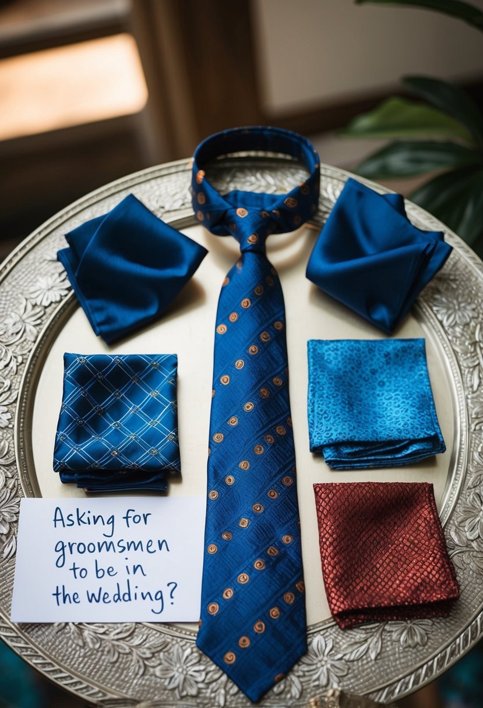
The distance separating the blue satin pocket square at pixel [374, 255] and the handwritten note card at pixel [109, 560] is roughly 34.6 cm.
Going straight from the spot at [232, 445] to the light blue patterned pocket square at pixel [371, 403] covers 12.5 cm.
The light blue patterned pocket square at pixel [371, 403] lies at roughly 82.5 cm from the camera.
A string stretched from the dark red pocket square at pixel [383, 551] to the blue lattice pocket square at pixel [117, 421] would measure 23.9 cm.
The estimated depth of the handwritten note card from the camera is 76.8 cm.
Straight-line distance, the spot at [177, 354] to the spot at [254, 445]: 11.0 cm.
